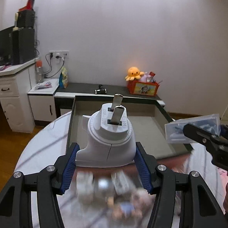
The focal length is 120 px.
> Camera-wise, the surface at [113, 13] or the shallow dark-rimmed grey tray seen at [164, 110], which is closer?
shallow dark-rimmed grey tray seen at [164, 110]
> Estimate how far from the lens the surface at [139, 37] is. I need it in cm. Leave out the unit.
114.5
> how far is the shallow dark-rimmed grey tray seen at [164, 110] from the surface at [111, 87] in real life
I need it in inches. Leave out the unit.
42.0
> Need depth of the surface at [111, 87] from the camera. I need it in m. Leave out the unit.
1.369
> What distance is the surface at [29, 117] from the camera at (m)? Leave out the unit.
1.049
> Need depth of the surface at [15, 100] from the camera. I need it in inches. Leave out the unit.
32.6
